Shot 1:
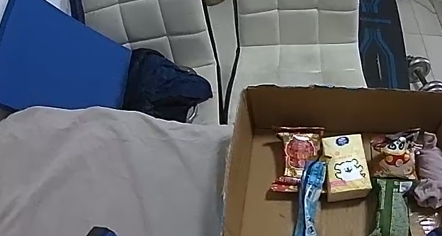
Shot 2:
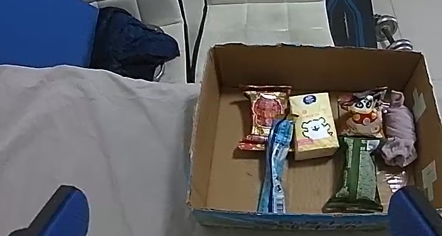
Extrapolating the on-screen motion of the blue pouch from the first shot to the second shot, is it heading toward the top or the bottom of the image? The top
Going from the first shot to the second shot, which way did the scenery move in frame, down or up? Up
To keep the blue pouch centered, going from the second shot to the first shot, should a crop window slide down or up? Down
